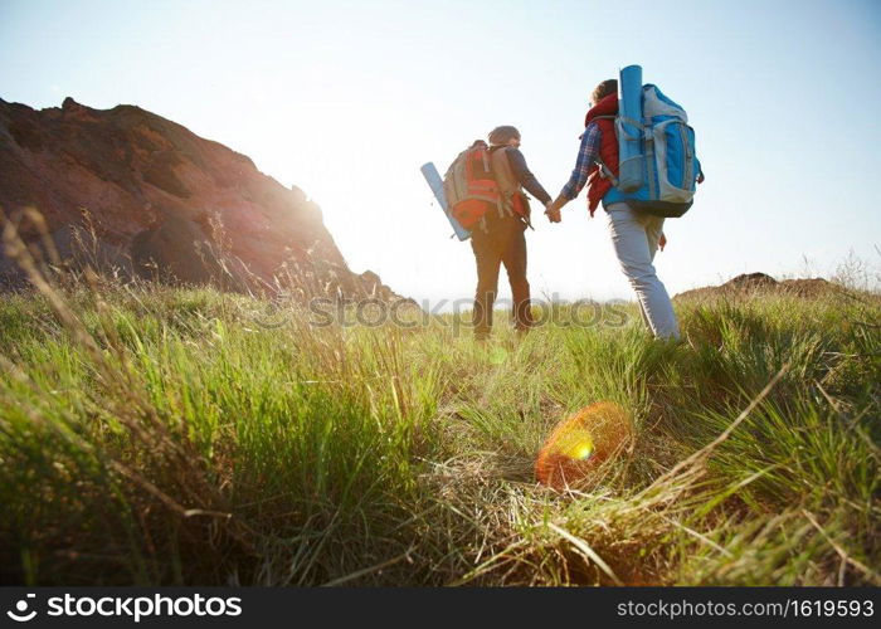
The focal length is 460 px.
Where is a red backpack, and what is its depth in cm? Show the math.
Pixel: (472, 185)
Edges: (468, 228), (475, 140)
Span in pixels = sqrt((475 - 468)^2 + (228 - 140)^2) = 88 px
Real span ≈ 70.2 cm
Depth = focal length * real span / span in pixels = 460 * 70.2 / 88 = 367.0 cm
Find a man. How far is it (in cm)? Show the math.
Pixel: (621, 215)
Edges: (593, 92), (663, 336)
Span in pixels = sqrt((663 - 593)^2 + (336 - 92)^2) = 254 px
Real span ≈ 143.8 cm
Depth = focal length * real span / span in pixels = 460 * 143.8 / 254 = 260.4 cm
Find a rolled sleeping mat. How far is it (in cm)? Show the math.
Pixel: (629, 130)
Edges: (629, 66), (629, 191)
Span in pixels = 191 - 66 = 125 px
Real span ≈ 68.1 cm
Depth = focal length * real span / span in pixels = 460 * 68.1 / 125 = 250.6 cm
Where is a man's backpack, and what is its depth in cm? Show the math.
Pixel: (657, 159)
Edges: (656, 86), (657, 215)
Span in pixels = sqrt((657 - 656)^2 + (215 - 86)^2) = 129 px
Real span ≈ 69.1 cm
Depth = focal length * real span / span in pixels = 460 * 69.1 / 129 = 246.4 cm
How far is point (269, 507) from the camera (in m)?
1.25
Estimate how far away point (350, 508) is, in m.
1.29
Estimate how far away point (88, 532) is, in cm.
104.2
